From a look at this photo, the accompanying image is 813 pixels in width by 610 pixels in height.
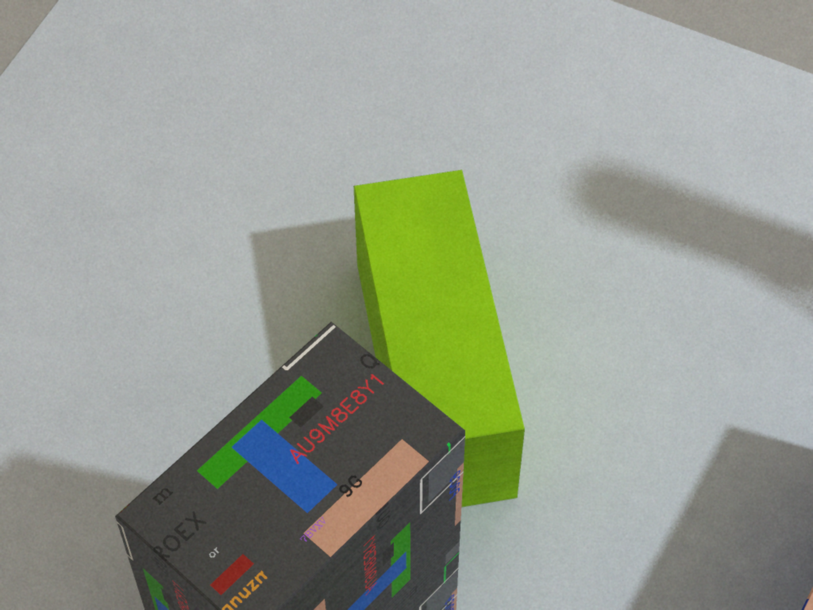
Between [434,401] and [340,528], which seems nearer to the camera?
[340,528]

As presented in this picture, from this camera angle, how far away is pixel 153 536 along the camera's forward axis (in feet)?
1.940

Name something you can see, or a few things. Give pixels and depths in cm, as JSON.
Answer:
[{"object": "block", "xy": [441, 318], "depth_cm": 75.2}]

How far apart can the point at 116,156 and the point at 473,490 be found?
0.799 ft

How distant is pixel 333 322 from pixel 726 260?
179 millimetres

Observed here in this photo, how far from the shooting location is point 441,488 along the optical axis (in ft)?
2.066

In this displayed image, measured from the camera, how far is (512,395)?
2.406 ft

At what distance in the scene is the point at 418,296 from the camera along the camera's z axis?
758 millimetres

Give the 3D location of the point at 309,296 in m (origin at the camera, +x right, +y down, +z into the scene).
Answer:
(-0.043, -0.004, 0.831)

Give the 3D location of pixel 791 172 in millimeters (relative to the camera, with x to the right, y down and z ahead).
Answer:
(179, -61, 866)

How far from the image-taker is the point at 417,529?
2.090 ft

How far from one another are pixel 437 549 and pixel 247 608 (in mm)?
111

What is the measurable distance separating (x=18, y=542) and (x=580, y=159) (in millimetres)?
310

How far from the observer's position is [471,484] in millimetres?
759

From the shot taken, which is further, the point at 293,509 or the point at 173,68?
the point at 173,68

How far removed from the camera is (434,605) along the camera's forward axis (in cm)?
71.3

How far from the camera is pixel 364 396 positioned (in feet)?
2.026

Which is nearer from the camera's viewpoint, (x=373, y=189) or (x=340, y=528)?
(x=340, y=528)
